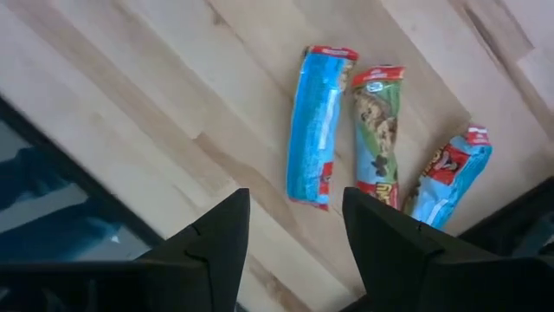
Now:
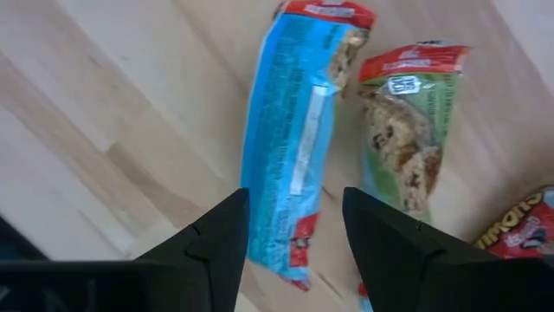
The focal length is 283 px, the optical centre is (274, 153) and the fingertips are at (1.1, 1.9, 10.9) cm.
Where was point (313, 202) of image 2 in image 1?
[331, 153]
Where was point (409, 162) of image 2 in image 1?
[380, 126]
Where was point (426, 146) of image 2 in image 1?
[388, 117]
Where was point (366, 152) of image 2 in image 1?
[358, 122]
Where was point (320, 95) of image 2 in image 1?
[334, 94]
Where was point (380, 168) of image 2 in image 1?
[365, 130]
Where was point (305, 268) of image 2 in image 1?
[328, 195]
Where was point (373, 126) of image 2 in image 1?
[361, 108]
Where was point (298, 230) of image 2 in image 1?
[324, 171]
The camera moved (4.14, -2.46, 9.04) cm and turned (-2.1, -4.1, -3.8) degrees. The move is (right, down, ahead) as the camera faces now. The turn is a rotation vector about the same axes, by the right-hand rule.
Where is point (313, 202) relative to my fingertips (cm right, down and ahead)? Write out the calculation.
Match in image 1: (331, 153)
Lens distortion: small
Corrected for the turn = (331, 153) rotated by (2.1, 4.1, 3.8) degrees = (353, 147)
Parallax in y = 147 - 202 = -55 px
Pixels from centre = 147 - 153 = -6 px
Depth = (focal length × move down - pixels from centre × move ahead) / parallax = (283 × (-2.46) - (-6) × 9.04) / (-55) = (-696.18 - (-54.24)) / (-55) = -641.94 / (-55) = 11.7 cm
Right of the camera = (x - centre x) × depth / focal length = (313 - 274) × 11.7 / 283 = 1.6 cm
Down from the camera = (y - centre y) × depth / focal length = (202 - 153) × 11.7 / 283 = 2.0 cm
From the fingertips = (right, down, depth) - fingertips = (1.6, 2.0, 11.7) - (1.1, 1.9, 10.9) = (0.5, 0.1, 0.8) cm
Between the fingers? maybe
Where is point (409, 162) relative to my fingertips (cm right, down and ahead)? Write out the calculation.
Match in image 1: (380, 126)
Lens distortion: small
Corrected for the turn = (380, 126) rotated by (2.1, 4.1, 3.8) degrees = (406, 123)
Parallax in y = 123 - 162 = -39 px
Pixels from centre = 123 - 153 = -30 px
Depth = (focal length × move down - pixels from centre × move ahead) / parallax = (283 × (-2.46) - (-30) × 9.04) / (-39) = (-696.18 - (-271.2)) / (-39) = -424.98 / (-39) = 10.9 cm
Right of the camera = (x - centre x) × depth / focal length = (409 - 274) × 10.9 / 283 = 5.2 cm
Down from the camera = (y - centre y) × depth / focal length = (162 - 153) × 10.9 / 283 = 0.3 cm
From the fingertips = (right, down, depth) - fingertips = (5.2, 0.3, 10.9) - (1.1, 1.9, 10.9) = (4.1, -1.6, 0.0) cm
Between the fingers? maybe
